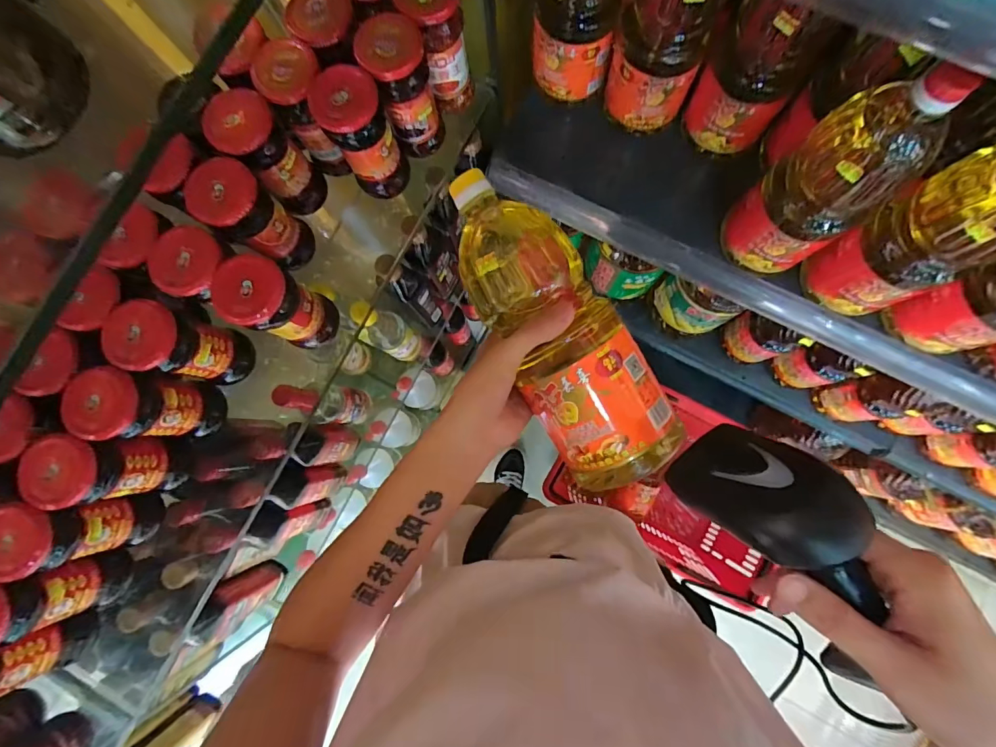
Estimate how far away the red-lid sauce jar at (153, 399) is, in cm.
44.7
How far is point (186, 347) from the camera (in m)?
0.420
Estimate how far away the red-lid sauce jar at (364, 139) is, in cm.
47.2
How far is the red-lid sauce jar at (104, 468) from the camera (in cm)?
44.0
